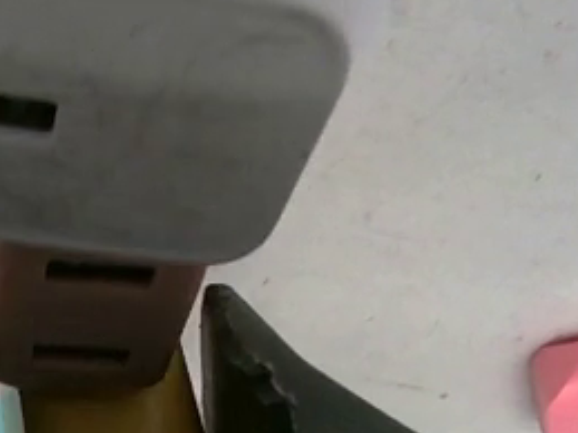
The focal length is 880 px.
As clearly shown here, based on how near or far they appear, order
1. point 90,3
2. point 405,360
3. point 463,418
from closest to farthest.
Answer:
point 90,3
point 405,360
point 463,418

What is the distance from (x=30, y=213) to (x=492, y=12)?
0.400 ft

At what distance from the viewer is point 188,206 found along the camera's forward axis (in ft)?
0.253

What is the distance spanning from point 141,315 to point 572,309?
17.5 cm

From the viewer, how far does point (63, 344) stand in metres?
0.112

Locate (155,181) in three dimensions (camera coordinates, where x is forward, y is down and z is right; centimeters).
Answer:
(7.4, -0.3, -1.2)

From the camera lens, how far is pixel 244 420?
0.338ft

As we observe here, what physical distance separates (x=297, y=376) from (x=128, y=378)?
0.027 m

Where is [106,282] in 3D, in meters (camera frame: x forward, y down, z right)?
(0.101, 0.008, -0.022)

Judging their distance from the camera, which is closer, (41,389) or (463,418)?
(41,389)

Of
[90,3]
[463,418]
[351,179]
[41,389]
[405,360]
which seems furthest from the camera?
[463,418]

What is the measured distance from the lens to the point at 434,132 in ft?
0.647

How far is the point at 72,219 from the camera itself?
77 millimetres

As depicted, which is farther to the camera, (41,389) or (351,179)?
(351,179)

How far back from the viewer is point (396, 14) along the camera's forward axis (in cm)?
17.1

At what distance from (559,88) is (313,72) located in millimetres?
136

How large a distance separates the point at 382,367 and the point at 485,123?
0.323 ft

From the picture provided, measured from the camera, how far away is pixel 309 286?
0.235 m

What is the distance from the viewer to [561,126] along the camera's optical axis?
0.656ft

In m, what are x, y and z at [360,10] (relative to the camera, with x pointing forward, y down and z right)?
(0.169, -0.039, 0.013)

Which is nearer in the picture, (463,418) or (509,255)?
(509,255)

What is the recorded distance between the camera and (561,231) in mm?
228

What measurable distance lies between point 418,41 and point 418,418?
0.517 ft
